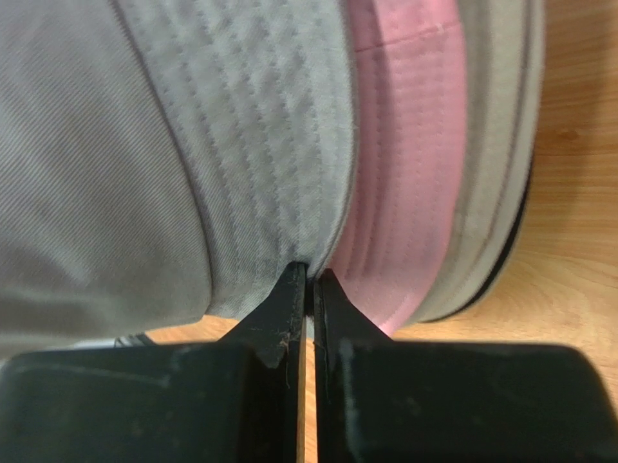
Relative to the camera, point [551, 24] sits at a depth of 8.4in.
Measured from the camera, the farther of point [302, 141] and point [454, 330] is point [454, 330].
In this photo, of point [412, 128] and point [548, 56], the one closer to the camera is point [412, 128].
